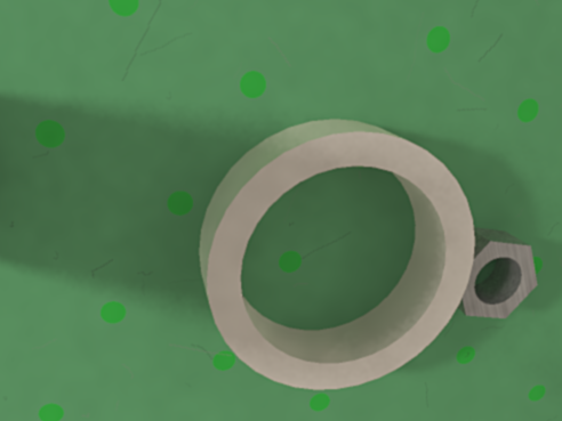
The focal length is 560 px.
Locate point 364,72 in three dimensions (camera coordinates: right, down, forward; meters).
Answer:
(0.030, -0.049, 0.202)

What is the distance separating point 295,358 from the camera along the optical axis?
205 mm

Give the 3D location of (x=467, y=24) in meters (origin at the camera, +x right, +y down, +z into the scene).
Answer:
(0.067, -0.067, 0.205)

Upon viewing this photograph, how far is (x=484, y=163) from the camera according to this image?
0.741ft

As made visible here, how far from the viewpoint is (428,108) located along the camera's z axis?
212 millimetres

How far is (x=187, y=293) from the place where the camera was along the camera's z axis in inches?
8.39

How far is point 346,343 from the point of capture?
222 millimetres

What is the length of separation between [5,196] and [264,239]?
9.2 cm

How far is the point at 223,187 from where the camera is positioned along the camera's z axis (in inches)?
7.73

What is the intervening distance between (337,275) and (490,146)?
7.9 centimetres

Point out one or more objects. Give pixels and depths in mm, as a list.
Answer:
- nut [503, 277]: 237 mm

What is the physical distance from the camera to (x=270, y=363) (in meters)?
0.20

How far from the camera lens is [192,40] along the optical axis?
0.18m
